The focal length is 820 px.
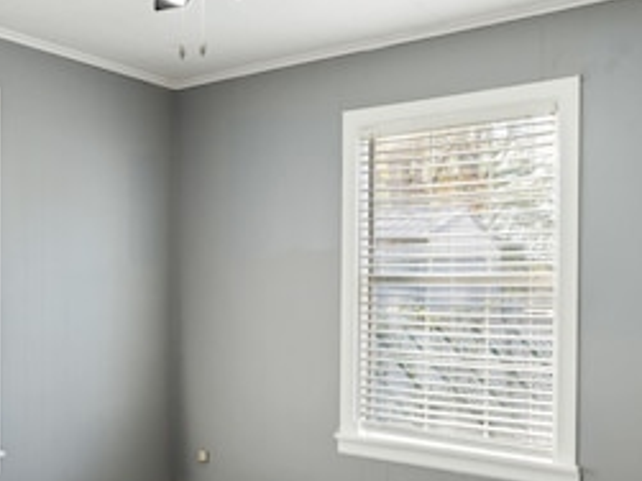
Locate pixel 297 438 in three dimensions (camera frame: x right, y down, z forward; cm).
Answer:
(-14, 107, 434)

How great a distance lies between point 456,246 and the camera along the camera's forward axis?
3979 mm

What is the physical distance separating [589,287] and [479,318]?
1.64 feet

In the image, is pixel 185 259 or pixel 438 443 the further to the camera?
pixel 185 259

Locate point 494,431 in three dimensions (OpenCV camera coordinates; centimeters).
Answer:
(77, 88, 381)

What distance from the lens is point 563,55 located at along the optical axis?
3.75m

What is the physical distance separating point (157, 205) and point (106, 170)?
439mm

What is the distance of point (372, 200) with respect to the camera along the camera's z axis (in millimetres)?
4230

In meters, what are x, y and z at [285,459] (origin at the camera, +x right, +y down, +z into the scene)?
(-0.21, 1.19, 4.37)

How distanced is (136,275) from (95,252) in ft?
1.12

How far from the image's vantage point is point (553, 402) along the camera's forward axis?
3.67 m

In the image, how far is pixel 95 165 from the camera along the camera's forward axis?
4302 millimetres

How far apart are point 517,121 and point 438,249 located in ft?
2.19

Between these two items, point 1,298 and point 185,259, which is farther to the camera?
point 185,259

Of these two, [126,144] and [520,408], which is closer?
[520,408]

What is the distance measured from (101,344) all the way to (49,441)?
605 mm

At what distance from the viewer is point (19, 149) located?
3.86 meters

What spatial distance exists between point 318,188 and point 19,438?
1.98 metres

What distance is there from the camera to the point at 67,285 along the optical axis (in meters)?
4.09

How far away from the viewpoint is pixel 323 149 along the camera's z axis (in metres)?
4.35

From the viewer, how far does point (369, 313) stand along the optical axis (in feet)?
13.8
